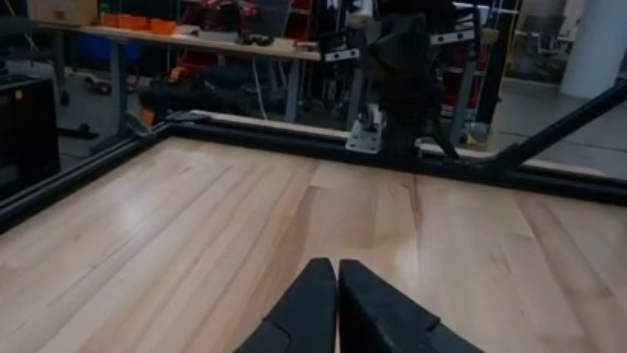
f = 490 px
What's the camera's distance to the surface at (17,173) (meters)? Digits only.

2.135

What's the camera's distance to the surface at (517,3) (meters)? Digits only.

3.621

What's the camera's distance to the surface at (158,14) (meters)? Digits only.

3.252

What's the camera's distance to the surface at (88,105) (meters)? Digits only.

3.469

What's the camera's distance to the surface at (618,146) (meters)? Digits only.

3.598

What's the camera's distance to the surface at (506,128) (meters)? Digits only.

3.425

